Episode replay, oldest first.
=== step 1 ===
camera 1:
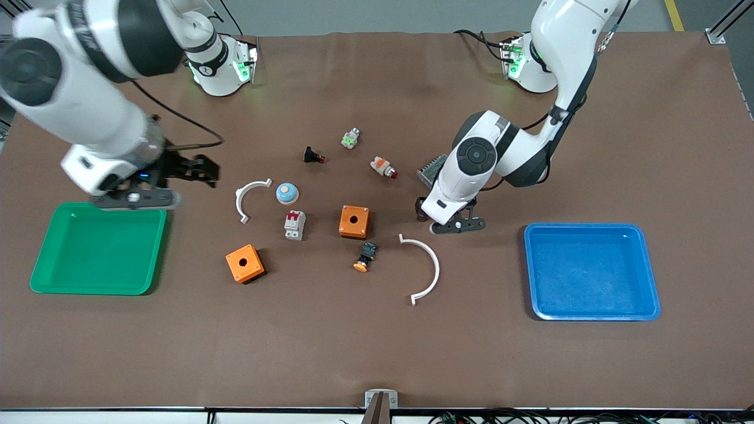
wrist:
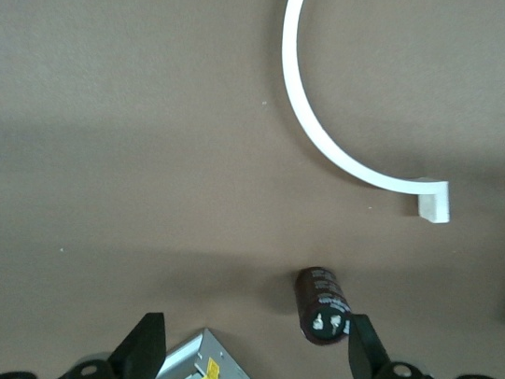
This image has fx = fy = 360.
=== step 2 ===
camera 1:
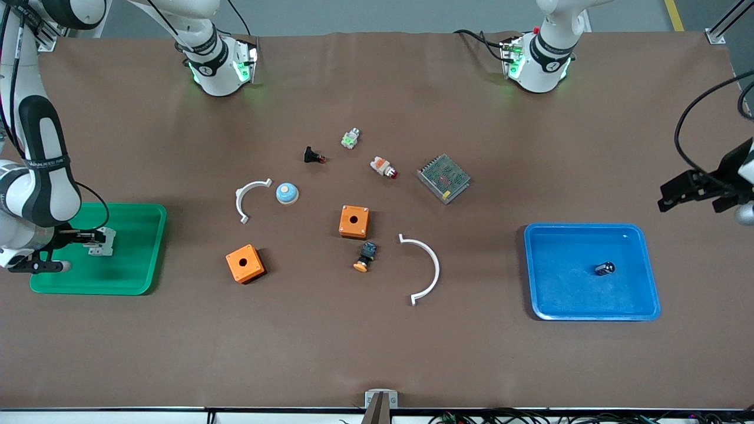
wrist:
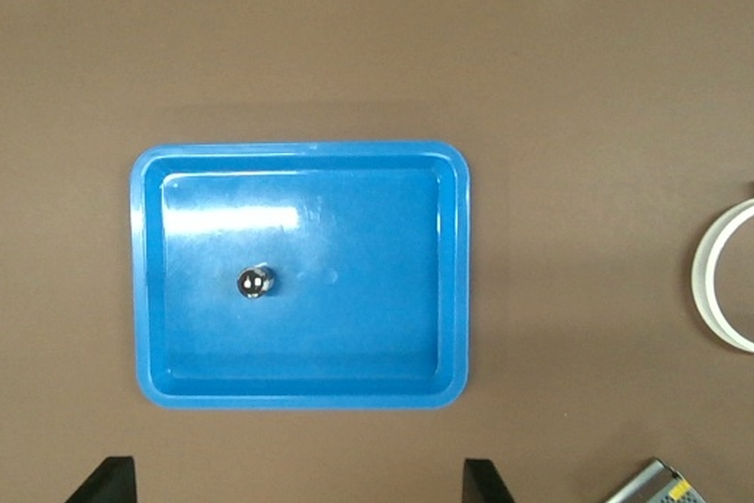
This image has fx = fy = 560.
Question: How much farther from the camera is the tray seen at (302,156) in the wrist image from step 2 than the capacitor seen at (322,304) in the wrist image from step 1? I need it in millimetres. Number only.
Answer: 349

